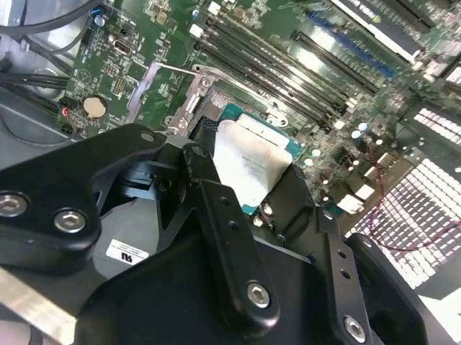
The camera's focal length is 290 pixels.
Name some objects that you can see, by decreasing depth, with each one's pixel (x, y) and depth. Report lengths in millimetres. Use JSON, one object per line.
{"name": "black cable", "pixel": [44, 103], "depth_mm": 284}
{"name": "black cable", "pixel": [71, 136], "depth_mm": 279}
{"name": "black cable", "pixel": [41, 84], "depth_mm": 268}
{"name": "black cable", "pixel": [40, 77], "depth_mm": 265}
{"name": "black cable", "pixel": [34, 47], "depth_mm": 258}
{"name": "green motherboard", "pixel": [334, 76], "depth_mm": 255}
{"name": "black RAM slot", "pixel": [260, 71], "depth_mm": 253}
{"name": "black RAM slot", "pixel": [235, 68], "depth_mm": 252}
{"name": "black RAM slot", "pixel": [278, 63], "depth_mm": 250}
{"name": "black cable", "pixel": [78, 37], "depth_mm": 249}
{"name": "black RAM slot", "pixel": [237, 44], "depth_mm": 241}
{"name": "black RAM slot", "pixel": [303, 40], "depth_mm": 239}
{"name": "perforated metal panel", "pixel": [425, 206], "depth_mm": 230}
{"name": "perforated metal panel", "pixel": [448, 129], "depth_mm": 223}
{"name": "black cable", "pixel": [54, 24], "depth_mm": 187}

